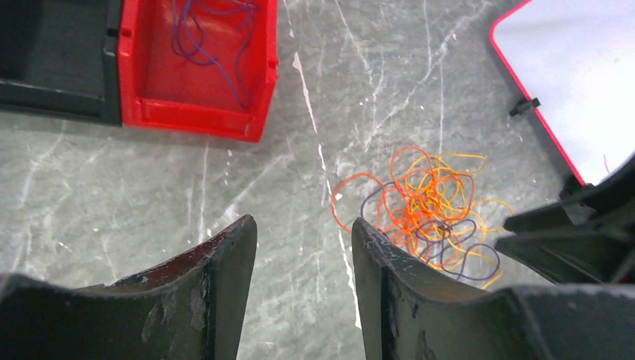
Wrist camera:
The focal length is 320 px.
Operator check: the black plastic bin at <58, 33> left or right of TCP? Answer in a sentence.
=> Relative to the gripper, the black plastic bin at <58, 33> is on the left.
Give the along-axis distance from the fingertip plane to the red plastic bin at <197, 95>. Report lengths in cm. Answer in a sentence.
=> In the gripper's forward direction, the gap from the tips to the red plastic bin at <197, 95> measures 19.5 centimeters.
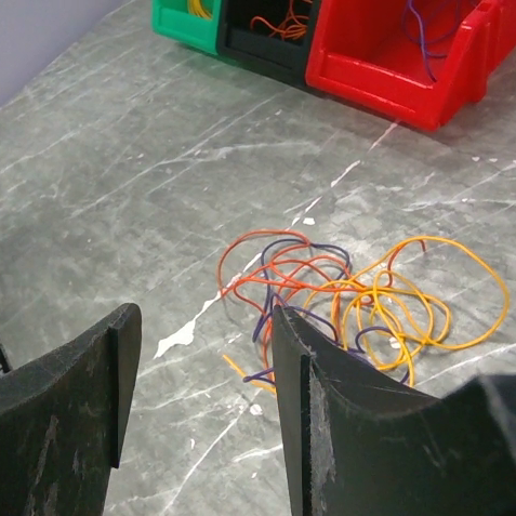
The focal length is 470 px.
Operator check: the red plastic bin at <398, 94> left or right of TCP? Answer in a sentence.
=> Relative to the gripper, the red plastic bin at <398, 94> is on the right.
Give the along-axis distance from the fingertip plane to the black plastic bin at <274, 54>. Report lengths in cm. Answer in a sentence.
=> In the gripper's forward direction, the gap from the tips to the black plastic bin at <274, 54> measures 32.0 centimeters.
